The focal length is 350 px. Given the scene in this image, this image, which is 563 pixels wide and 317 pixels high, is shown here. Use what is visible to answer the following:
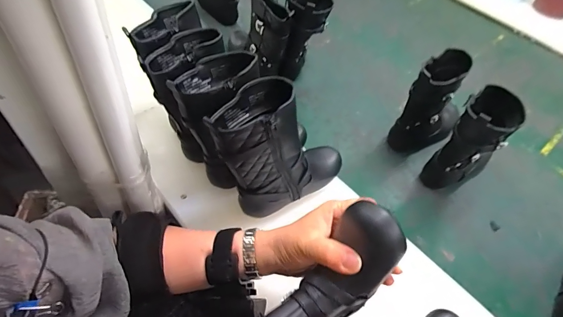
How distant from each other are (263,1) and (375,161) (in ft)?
1.20

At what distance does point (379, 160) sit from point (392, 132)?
0.06 m

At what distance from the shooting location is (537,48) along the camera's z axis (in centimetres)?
100.9

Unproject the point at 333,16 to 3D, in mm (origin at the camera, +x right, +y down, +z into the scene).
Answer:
(143, -392, 953)

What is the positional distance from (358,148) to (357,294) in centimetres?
41.9

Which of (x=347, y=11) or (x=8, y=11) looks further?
(x=347, y=11)

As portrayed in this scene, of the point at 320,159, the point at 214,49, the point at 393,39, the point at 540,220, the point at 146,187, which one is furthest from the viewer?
the point at 393,39

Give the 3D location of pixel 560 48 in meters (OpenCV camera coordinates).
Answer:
(0.827, -0.326, 1.022)

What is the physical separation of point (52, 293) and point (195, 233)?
13.7 centimetres

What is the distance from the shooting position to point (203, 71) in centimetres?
42.6

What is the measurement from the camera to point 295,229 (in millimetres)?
340

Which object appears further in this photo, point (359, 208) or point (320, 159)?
point (320, 159)

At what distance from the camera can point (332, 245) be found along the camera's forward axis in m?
0.30

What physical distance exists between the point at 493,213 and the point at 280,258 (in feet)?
1.53

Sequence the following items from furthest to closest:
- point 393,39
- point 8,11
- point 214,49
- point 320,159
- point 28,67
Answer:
point 393,39 > point 320,159 > point 214,49 > point 28,67 > point 8,11

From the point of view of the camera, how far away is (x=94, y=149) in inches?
16.01

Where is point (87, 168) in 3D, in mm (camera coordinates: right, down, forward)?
(-235, 13, 418)

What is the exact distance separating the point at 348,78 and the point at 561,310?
0.58 metres

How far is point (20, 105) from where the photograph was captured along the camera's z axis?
14.04 inches

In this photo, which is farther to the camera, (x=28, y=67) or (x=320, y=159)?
(x=320, y=159)

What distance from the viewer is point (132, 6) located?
902 mm

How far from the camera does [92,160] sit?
0.41 meters

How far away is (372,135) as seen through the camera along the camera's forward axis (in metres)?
0.72
